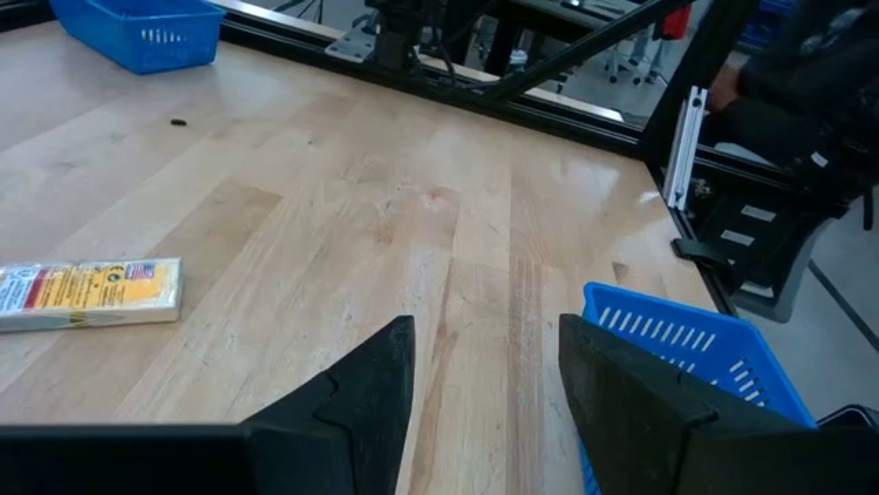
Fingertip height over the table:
13.2 centimetres
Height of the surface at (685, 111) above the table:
7.7 centimetres
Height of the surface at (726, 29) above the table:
16.5 centimetres
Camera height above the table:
21.2 centimetres
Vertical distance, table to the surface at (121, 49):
2.1 centimetres
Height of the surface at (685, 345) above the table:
3.3 centimetres
